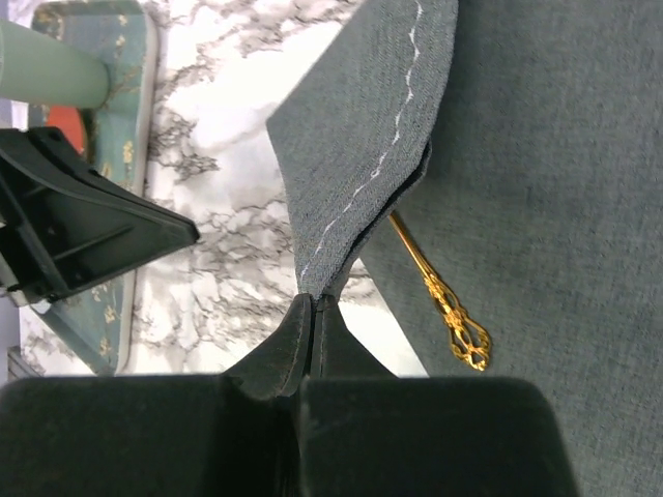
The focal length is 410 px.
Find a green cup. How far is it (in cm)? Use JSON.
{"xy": [45, 71], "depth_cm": 41.4}
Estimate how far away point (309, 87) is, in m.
0.305
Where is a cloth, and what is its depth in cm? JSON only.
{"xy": [535, 209], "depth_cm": 22.5}
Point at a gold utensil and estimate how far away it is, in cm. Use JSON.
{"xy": [472, 351], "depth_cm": 24.9}
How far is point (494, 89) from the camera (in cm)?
23.4
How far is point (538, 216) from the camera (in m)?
0.225
